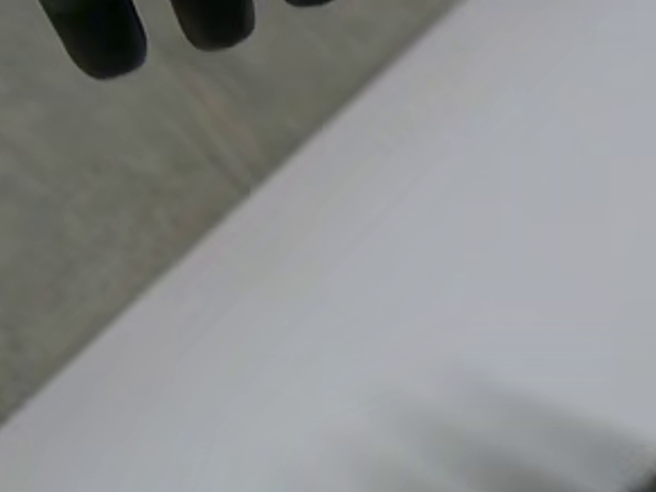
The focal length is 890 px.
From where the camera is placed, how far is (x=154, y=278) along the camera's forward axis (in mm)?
678

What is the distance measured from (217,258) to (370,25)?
0.232 m

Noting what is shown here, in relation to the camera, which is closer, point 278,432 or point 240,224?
point 278,432

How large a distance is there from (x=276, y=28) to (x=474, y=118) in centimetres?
19.2

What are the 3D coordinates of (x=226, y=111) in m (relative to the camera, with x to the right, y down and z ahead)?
(-0.073, -0.100, 0.686)

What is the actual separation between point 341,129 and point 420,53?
3.74 inches

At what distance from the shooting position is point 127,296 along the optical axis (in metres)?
0.672

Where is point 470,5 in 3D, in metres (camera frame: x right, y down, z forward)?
(0.119, -0.200, 0.735)

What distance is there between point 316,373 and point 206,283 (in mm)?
179

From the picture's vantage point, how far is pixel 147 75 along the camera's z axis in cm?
65.9

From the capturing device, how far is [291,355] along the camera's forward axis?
0.495m

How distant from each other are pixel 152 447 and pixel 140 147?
242 mm

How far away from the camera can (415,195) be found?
55.2 cm

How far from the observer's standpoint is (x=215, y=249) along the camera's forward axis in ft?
2.166

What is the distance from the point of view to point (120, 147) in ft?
2.160

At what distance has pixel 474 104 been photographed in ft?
1.958

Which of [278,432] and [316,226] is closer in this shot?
[278,432]

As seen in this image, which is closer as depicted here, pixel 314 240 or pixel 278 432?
pixel 278 432

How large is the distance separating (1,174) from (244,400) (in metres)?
0.255

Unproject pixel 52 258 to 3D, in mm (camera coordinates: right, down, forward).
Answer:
(-188, 9, 650)

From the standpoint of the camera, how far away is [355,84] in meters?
0.726
